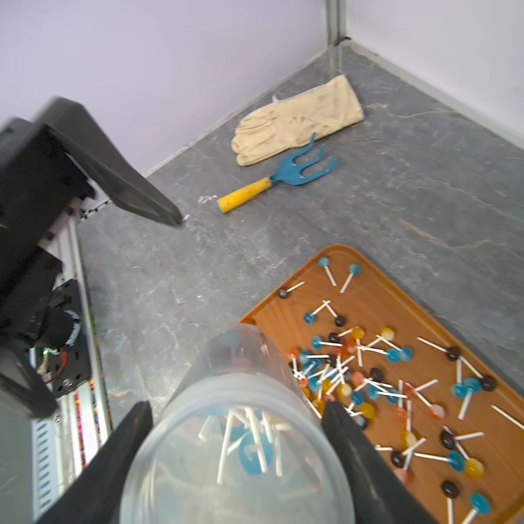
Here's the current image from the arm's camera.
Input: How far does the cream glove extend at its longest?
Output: 24.5 cm
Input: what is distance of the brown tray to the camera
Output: 28.1 cm
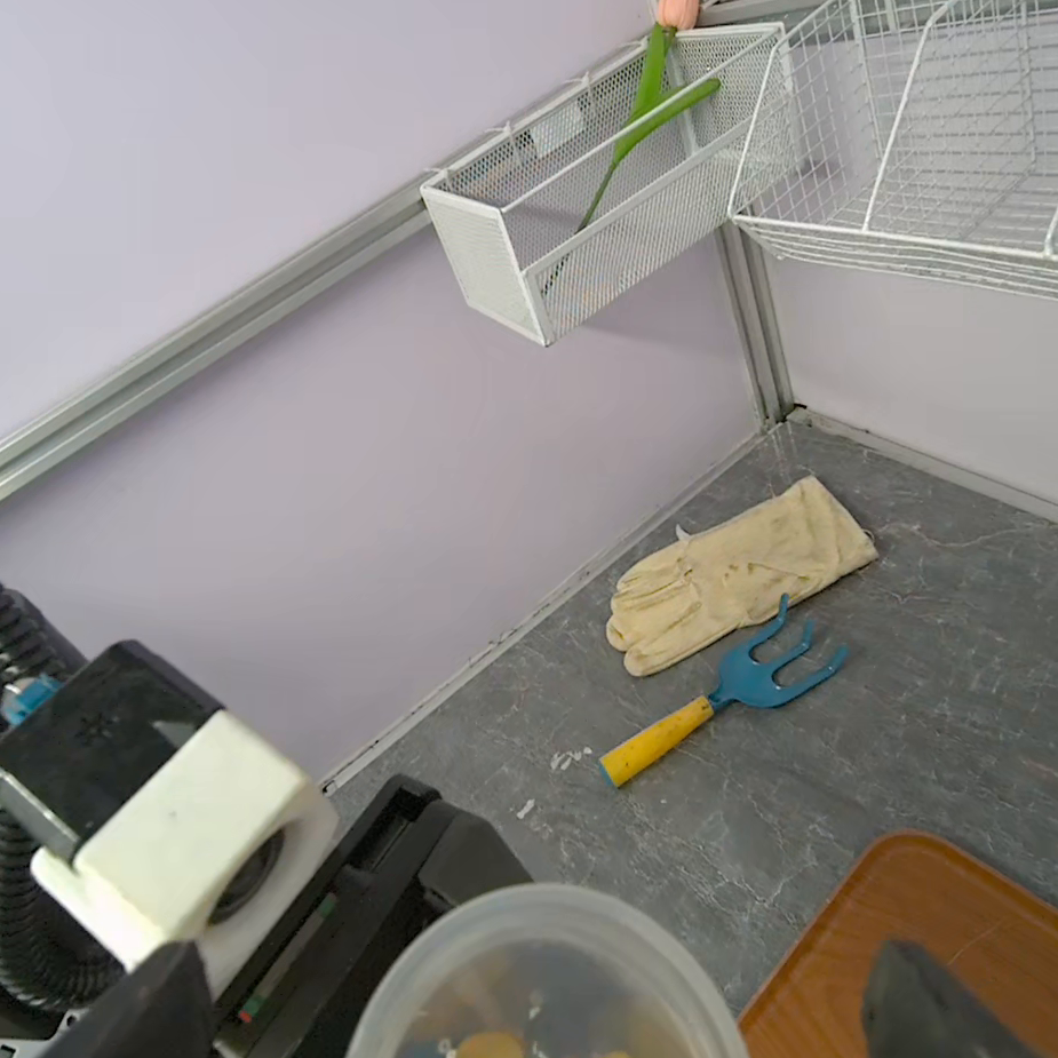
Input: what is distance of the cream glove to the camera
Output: 72.2 cm
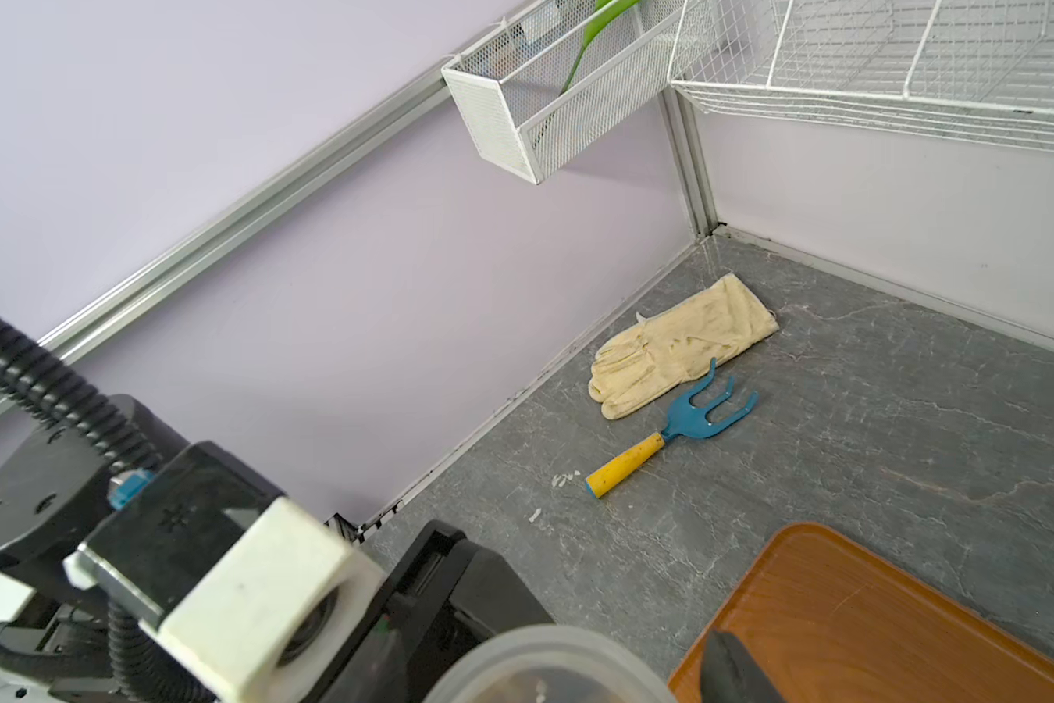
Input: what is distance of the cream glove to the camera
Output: 69.8 cm
